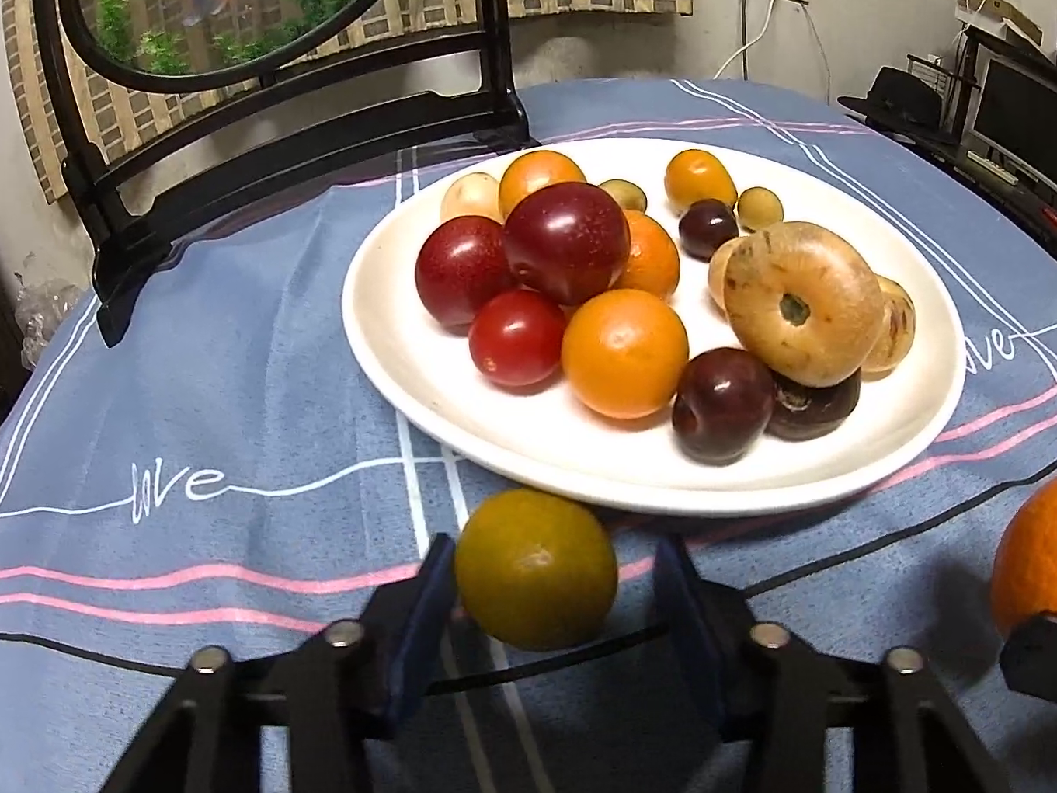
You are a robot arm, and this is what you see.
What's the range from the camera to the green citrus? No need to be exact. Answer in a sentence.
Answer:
I'd say 9 centimeters.
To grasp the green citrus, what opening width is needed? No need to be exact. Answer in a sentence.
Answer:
My estimate is 4 centimeters.
